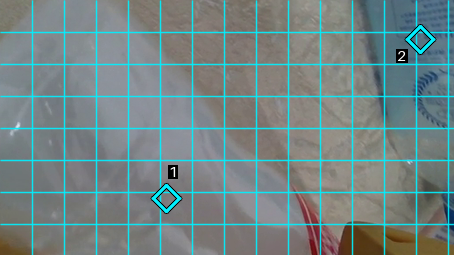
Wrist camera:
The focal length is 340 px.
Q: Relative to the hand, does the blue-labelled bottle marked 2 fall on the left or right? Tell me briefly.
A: It's right for the blue-labelled bottle marked 2.
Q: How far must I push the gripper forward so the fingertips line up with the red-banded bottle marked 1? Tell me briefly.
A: 26mm or so.
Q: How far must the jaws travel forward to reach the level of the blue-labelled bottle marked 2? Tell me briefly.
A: Roughly 62mm ahead of the tips.
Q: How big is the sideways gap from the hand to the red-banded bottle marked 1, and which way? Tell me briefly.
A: That's 5mm left.
